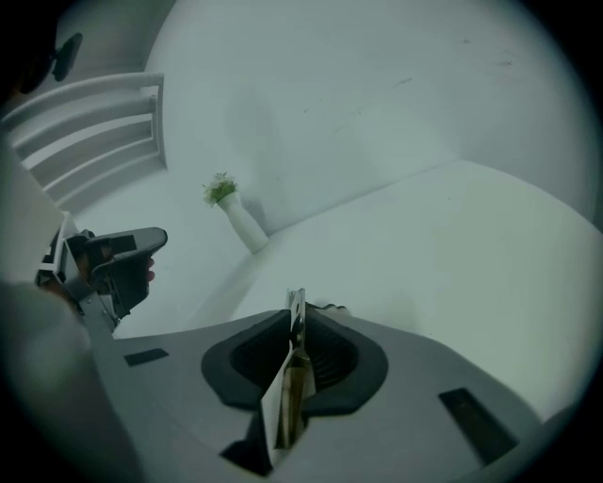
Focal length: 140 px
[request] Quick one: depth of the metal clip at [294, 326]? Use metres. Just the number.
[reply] 0.098
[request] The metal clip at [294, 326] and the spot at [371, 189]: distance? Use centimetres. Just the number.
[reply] 42.7
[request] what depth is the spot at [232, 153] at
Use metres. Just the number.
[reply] 0.515
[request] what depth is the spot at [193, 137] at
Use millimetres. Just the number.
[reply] 538
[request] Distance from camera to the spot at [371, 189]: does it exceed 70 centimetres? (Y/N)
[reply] N.
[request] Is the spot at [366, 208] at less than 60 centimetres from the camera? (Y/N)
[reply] Y.
